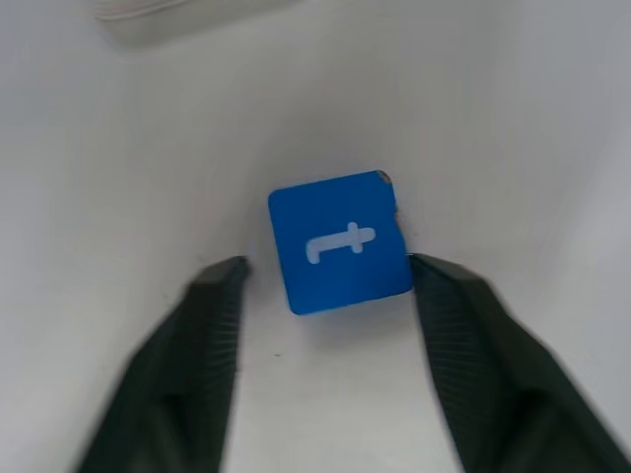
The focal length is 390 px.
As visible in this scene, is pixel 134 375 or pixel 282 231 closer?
pixel 134 375

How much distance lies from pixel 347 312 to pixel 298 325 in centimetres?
1.4

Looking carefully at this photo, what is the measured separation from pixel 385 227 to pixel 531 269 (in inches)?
2.12

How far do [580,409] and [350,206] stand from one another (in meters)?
0.063

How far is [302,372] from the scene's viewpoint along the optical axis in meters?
0.105

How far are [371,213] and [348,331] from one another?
0.034 meters

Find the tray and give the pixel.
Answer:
[134, 5]

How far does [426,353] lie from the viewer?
0.092 m

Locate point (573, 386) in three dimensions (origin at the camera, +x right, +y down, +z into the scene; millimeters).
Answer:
(45, 26, 66)

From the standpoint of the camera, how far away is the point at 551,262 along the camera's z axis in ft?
0.395

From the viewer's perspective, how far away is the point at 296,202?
0.102 metres

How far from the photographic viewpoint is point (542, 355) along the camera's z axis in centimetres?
6.6

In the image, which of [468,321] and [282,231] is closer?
[468,321]

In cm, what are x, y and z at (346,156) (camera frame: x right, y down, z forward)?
(1.1, -2.5, 12.1)

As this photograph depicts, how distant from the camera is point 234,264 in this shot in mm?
105

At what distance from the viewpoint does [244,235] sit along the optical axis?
4.60 inches

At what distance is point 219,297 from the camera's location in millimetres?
82

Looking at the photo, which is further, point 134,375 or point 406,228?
point 406,228
